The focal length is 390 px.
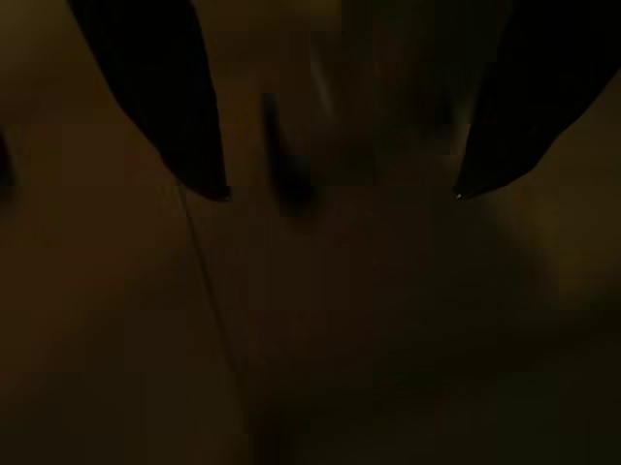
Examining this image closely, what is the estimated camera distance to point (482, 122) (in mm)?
92

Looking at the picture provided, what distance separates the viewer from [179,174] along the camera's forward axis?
0.092m

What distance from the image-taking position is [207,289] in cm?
58.4

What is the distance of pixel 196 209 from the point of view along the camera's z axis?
0.571m
